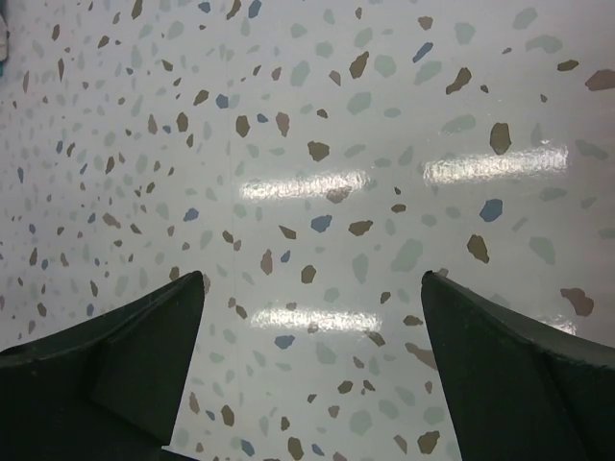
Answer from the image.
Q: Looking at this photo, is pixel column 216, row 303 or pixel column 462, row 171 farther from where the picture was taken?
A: Pixel column 216, row 303.
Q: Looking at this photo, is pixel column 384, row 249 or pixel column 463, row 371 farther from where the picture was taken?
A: Pixel column 384, row 249.
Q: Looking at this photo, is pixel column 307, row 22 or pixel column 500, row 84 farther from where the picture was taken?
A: Pixel column 307, row 22.
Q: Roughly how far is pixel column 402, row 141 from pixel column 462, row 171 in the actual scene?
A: Approximately 0.05m.
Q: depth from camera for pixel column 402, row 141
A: Approximately 0.26m.
